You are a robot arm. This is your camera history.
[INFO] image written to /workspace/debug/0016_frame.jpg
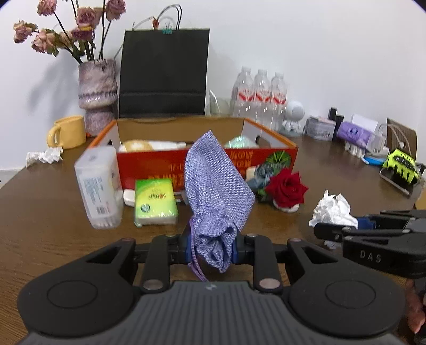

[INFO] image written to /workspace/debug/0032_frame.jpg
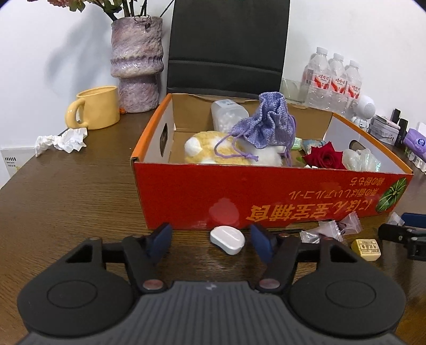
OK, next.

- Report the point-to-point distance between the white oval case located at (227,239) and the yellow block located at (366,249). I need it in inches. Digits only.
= 5.5
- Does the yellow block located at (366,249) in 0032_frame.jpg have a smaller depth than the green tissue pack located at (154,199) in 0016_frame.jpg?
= Yes
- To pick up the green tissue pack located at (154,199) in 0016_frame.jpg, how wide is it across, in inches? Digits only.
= 2.0
